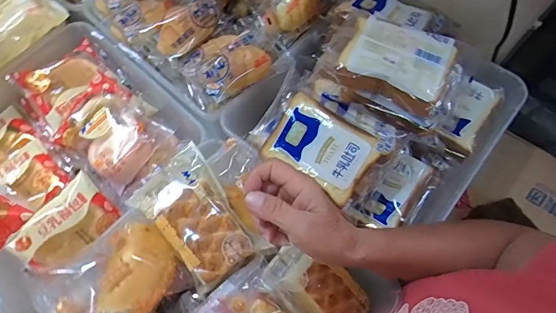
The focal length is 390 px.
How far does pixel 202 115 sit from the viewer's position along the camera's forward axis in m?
0.48

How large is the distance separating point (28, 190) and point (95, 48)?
8.13 inches

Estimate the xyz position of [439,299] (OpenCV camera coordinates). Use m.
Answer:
(0.124, 0.109, 0.294)

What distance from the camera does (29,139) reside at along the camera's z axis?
50.6cm

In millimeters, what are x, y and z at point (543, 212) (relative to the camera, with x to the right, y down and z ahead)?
(300, 63, 435)

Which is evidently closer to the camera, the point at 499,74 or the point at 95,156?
the point at 499,74

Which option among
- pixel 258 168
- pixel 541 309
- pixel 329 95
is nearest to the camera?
pixel 541 309

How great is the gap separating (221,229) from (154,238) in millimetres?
73

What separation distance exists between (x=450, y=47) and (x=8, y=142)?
54.5 cm

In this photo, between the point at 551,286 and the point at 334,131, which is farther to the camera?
the point at 334,131

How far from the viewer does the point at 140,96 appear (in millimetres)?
548

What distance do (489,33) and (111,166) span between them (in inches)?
17.69

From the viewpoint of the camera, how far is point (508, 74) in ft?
1.26

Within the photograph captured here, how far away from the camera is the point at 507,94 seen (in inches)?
15.43

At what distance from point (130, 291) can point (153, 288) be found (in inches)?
0.85

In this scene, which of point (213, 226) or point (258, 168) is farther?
point (213, 226)

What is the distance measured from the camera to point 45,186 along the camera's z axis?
471 millimetres

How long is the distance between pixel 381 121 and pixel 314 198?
0.14 meters

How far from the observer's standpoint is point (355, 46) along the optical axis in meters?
0.38

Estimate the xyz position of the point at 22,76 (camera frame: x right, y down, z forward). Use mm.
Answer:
(-328, -103, 496)

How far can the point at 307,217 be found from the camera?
303mm

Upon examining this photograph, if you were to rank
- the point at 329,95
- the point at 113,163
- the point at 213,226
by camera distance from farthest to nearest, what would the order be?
the point at 113,163, the point at 329,95, the point at 213,226

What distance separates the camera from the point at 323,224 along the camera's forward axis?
30.5 cm
